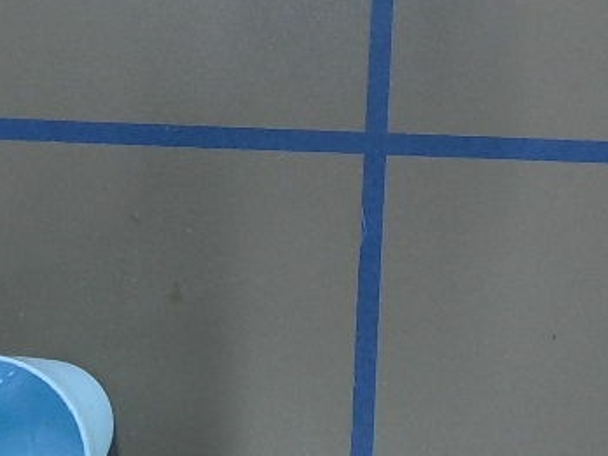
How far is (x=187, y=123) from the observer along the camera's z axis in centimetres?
37.1

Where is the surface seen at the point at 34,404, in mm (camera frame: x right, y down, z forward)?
(-123, 81, 362)

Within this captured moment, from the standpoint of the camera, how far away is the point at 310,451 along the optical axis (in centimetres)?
36.3

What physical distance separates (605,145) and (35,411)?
286 millimetres

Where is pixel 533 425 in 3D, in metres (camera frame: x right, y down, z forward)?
(0.103, 0.089, 0.366)

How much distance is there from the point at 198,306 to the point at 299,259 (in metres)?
0.05

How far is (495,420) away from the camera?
0.36 metres

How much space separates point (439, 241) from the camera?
0.37 meters

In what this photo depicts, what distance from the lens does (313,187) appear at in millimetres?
370

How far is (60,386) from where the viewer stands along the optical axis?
29.2 cm

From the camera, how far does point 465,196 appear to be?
0.37 m

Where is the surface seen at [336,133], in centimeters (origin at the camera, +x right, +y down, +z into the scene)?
(1.5, -4.3, 37.2)

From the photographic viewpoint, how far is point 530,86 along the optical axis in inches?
14.75

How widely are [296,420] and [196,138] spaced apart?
13.6 centimetres

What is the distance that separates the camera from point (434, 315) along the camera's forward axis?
0.37 meters

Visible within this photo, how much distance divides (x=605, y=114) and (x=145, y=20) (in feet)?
0.70

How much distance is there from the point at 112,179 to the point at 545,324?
0.682 feet

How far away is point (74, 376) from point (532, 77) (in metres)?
0.24
